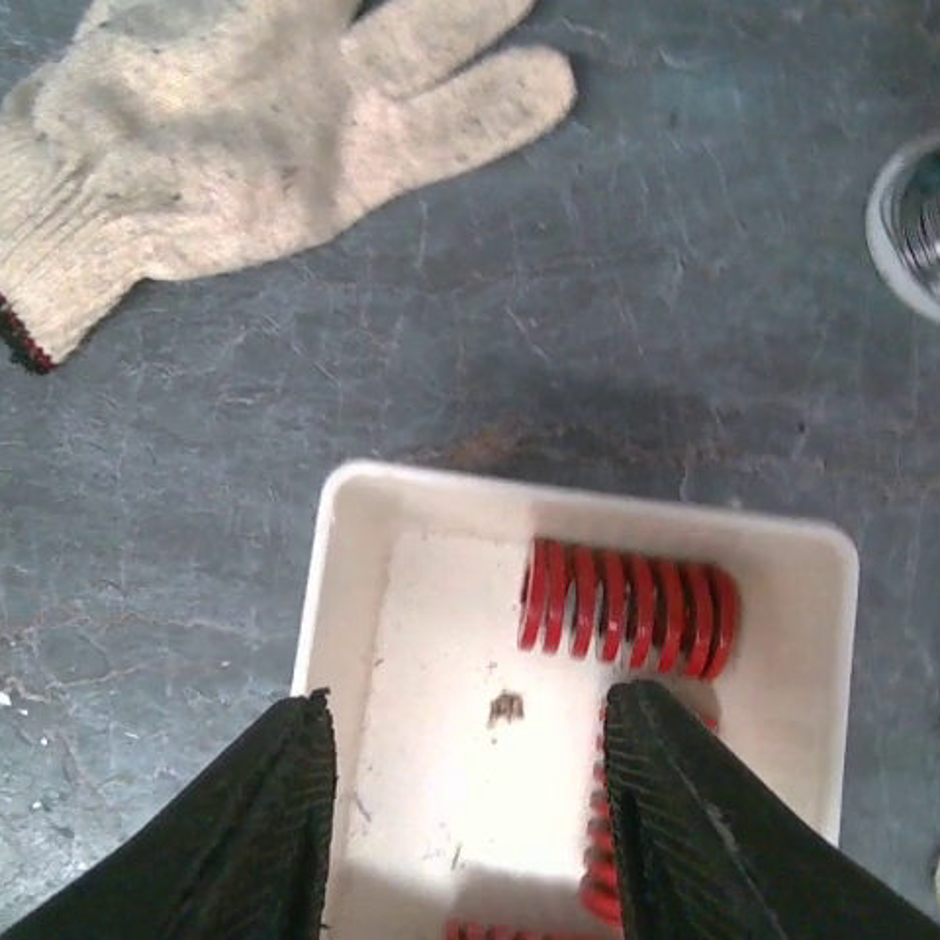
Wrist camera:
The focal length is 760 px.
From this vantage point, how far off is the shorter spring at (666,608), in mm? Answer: 186 mm
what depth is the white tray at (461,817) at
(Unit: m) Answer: 0.208 m
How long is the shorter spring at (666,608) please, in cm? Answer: 5.3 cm
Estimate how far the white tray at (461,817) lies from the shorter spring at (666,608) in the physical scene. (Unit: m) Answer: 0.082 m
